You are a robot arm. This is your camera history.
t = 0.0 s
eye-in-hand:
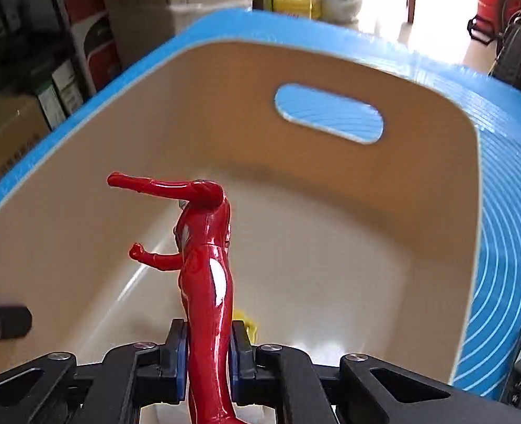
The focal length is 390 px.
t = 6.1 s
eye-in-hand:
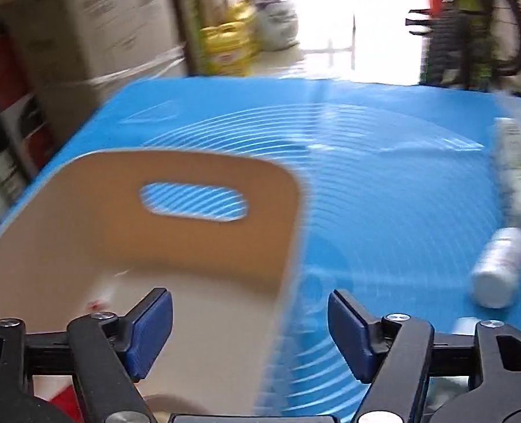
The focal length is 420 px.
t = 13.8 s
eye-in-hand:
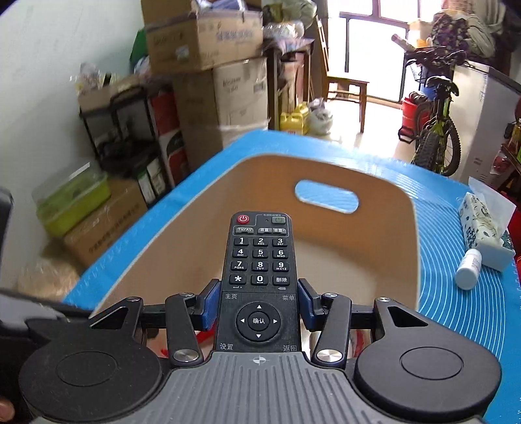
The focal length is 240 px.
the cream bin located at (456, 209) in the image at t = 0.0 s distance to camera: 7.9 in.
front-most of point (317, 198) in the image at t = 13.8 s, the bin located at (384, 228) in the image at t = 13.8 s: The bin located at (384, 228) in the image at t = 13.8 s.
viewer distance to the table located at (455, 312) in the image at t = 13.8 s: 9.1 in.
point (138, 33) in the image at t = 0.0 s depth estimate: 38.5 in.
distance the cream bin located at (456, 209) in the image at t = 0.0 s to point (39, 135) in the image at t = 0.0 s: 40.2 in.
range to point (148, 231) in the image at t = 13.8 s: 14.9 in.
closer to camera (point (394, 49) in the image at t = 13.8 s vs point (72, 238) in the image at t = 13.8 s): Point (72, 238) in the image at t = 13.8 s.
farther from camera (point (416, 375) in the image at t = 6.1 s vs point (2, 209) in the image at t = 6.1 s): Point (2, 209) in the image at t = 6.1 s.
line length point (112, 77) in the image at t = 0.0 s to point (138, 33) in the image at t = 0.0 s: 8.9 in.
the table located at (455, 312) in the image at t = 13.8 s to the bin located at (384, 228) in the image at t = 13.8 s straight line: 6.5 in.
